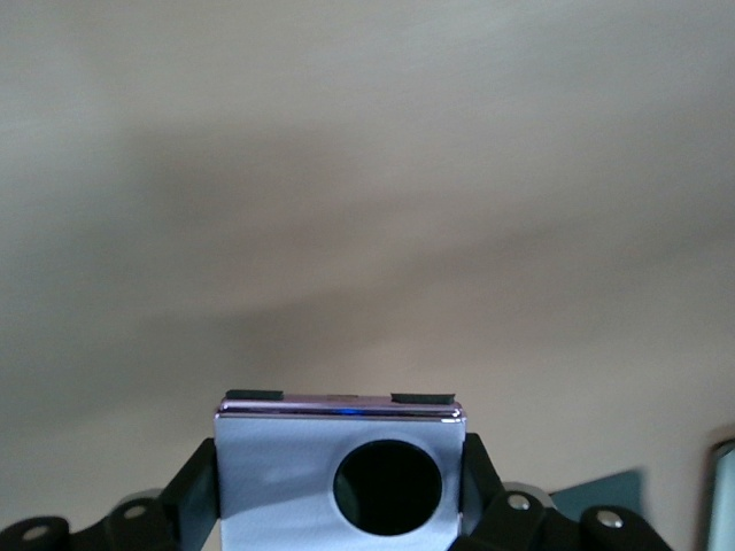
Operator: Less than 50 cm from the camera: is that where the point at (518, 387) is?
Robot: yes
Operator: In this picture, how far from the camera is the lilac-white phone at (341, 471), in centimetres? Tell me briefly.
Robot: The lilac-white phone at (341, 471) has a depth from the camera of 12.9 cm.
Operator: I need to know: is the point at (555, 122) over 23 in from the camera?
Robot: no
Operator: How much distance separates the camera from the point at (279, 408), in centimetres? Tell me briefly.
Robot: Along the camera's viewing axis, the point at (279, 408) is 13.1 cm out.
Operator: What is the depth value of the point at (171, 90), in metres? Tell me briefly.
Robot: From the viewpoint of this photo, the point at (171, 90) is 0.219 m away.
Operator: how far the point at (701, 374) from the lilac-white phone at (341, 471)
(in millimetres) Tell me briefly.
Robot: The point at (701, 374) and the lilac-white phone at (341, 471) sit about 333 mm from each other.
